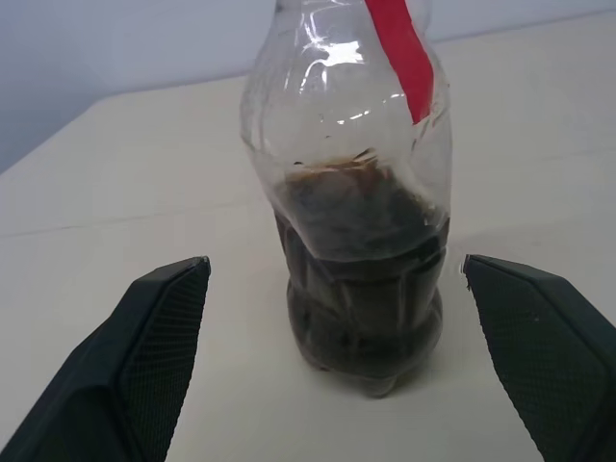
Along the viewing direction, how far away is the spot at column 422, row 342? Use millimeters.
~152mm.
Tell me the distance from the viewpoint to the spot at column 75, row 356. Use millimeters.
~60mm.
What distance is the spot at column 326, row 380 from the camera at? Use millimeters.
~172mm.
